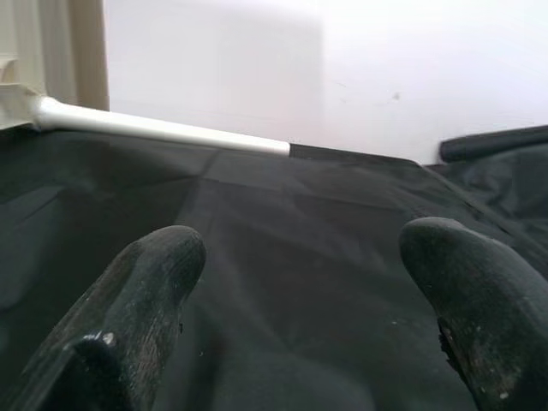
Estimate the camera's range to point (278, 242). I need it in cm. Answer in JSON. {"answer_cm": 30.2}
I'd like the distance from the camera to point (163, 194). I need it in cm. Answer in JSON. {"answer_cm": 36.0}
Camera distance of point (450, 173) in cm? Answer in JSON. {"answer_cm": 62.0}
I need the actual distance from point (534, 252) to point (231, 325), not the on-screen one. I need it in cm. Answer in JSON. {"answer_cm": 34.4}
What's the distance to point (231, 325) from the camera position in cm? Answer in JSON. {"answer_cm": 20.4}
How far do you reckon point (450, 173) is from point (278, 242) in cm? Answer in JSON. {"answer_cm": 45.4}
